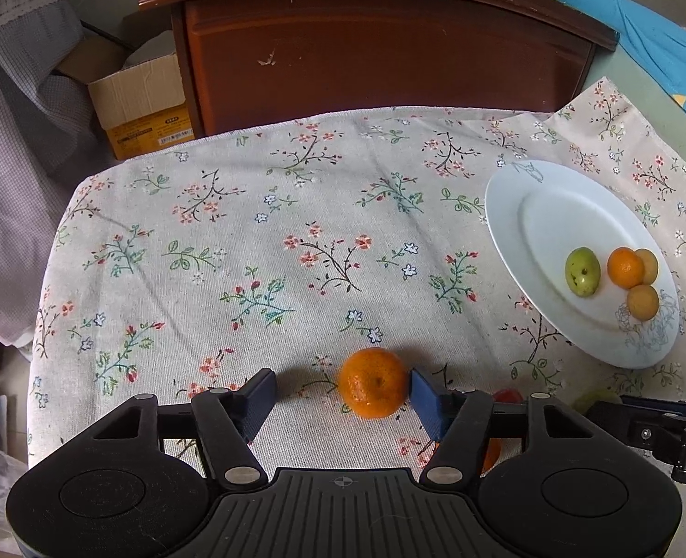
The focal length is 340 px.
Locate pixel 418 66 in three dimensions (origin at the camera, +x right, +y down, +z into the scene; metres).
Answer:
(0.071, -0.203, 0.278)

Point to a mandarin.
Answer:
[374,382]

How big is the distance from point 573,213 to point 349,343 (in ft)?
0.76

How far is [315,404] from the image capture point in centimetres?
16.0

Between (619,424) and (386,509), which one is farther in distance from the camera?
(619,424)

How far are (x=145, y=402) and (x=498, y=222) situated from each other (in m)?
0.23

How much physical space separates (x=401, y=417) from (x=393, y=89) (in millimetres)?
286

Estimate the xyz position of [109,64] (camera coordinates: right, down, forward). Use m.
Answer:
(-0.356, -0.331, 0.359)

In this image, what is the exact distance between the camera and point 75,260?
199 millimetres

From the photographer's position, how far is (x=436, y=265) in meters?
0.21

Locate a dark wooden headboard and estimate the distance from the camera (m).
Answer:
(381, 56), 0.262 m

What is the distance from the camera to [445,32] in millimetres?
247

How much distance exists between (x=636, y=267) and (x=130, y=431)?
30.4 centimetres

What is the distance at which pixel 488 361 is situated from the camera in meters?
0.18

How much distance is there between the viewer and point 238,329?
181mm

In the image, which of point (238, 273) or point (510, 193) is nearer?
point (238, 273)

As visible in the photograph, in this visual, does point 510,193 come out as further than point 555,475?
Yes

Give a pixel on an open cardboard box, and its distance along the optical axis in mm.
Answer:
(136,107), 329 mm

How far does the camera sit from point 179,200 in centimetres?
23.8

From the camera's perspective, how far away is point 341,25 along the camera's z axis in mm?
229
